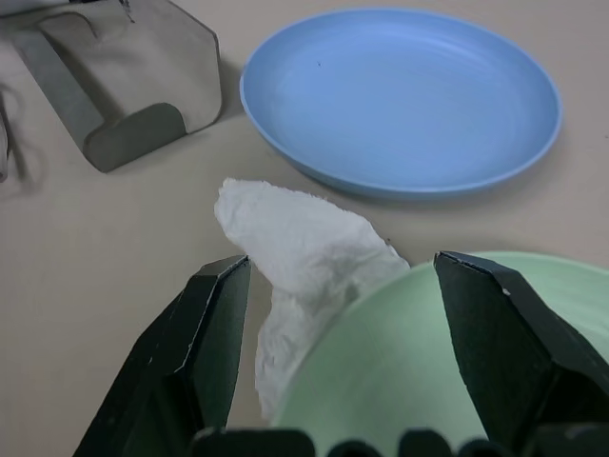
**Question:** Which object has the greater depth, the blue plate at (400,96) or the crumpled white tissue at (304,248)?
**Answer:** The blue plate.

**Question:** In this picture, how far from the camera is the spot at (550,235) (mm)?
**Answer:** Approx. 182 mm.

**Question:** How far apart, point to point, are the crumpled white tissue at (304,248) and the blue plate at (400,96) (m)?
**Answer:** Approx. 0.17 m.

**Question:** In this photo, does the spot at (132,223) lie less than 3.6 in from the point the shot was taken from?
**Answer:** No.

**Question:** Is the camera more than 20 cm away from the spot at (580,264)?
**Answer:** No.

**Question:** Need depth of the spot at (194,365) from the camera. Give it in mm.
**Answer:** Approx. 63 mm.

